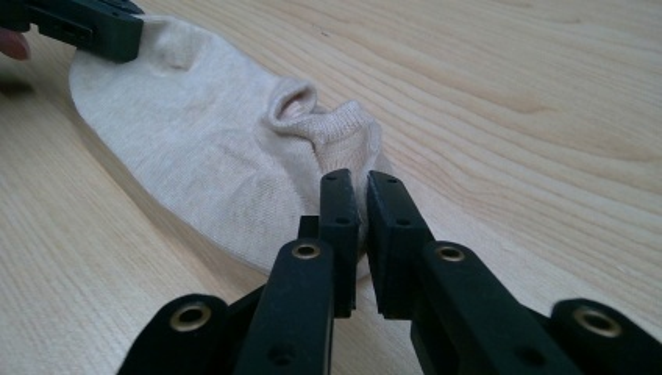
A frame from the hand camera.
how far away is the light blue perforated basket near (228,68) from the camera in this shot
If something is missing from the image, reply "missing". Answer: missing
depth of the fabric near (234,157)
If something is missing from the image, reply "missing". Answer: 125 mm.
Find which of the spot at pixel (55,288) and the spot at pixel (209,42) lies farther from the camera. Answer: The spot at pixel (209,42).
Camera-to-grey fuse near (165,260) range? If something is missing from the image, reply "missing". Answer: missing
